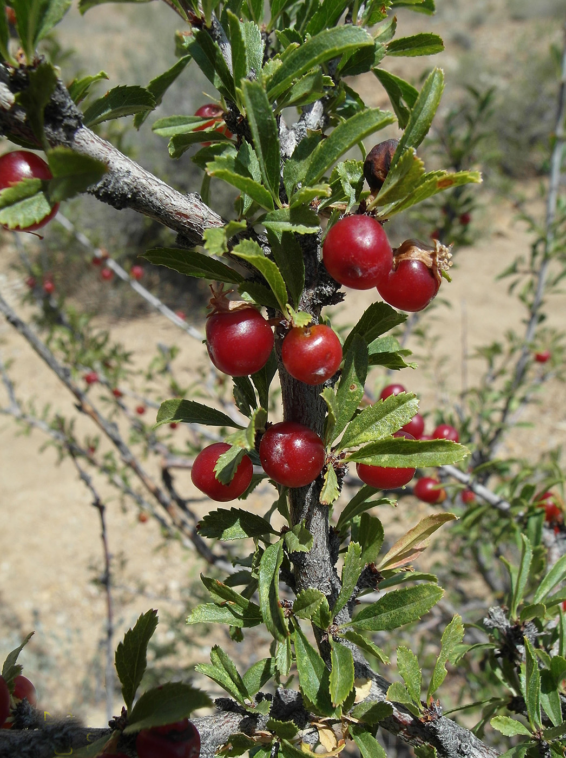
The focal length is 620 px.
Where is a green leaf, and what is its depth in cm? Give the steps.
Pixel: (263, 135)
Edges: (252, 82), (278, 202)
Span in the image = sqrt((278 - 252)^2 + (202 - 82)^2) = 123 px
True span: about 1.9 cm
Depth = focal length * true span / span in the image = 620 * 1.9 / 123 = 9.6 cm
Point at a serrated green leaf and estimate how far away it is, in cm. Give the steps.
Pixel: (134, 655)
Edges: (126, 707), (149, 610)
Span in the image = sqrt((149 - 126)^2 + (707 - 610)^2) = 100 px
True span: about 1.8 cm
Depth = focal length * true span / span in the image = 620 * 1.8 / 100 = 11.2 cm
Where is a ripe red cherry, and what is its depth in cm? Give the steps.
Pixel: (357, 252)
Edges: (344, 217), (370, 287)
Span in the image = sqrt((370 - 344)^2 + (287 - 217)^2) = 75 px
True span: about 1.2 cm
Depth = focal length * true span / span in the image = 620 * 1.2 / 75 = 9.9 cm
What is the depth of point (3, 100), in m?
0.089
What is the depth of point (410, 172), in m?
0.095
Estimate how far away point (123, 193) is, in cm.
9.9
